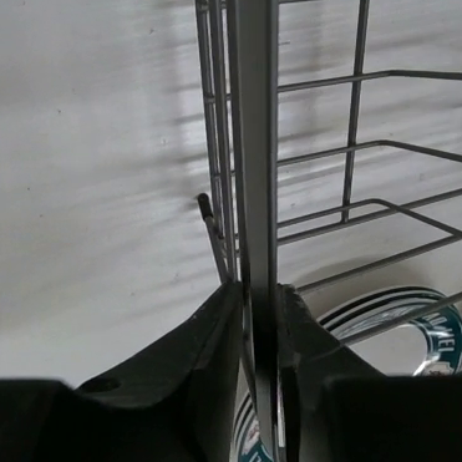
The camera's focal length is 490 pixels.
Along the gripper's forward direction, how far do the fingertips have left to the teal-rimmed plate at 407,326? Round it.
8 cm
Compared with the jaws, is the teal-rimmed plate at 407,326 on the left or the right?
Right
